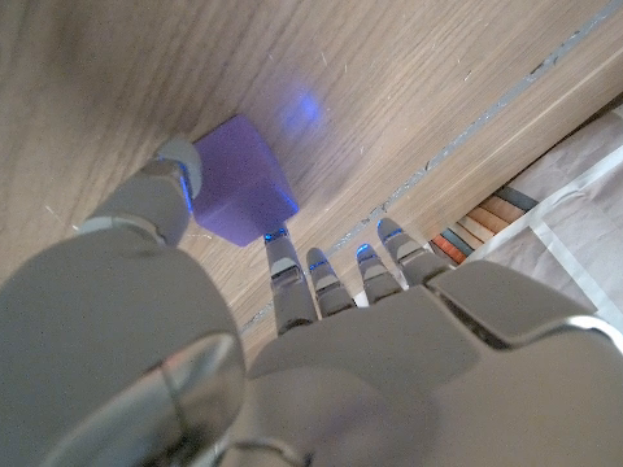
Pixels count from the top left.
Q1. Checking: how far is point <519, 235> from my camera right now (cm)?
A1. 42.1 cm

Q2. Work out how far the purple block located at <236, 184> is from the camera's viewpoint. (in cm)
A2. 13.5 cm

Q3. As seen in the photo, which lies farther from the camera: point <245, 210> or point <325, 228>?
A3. point <325, 228>

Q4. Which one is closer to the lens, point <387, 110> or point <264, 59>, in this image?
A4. point <264, 59>

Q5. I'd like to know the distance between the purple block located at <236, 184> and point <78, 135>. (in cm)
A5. 6.5 cm

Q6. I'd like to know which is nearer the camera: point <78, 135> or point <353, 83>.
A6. point <78, 135>

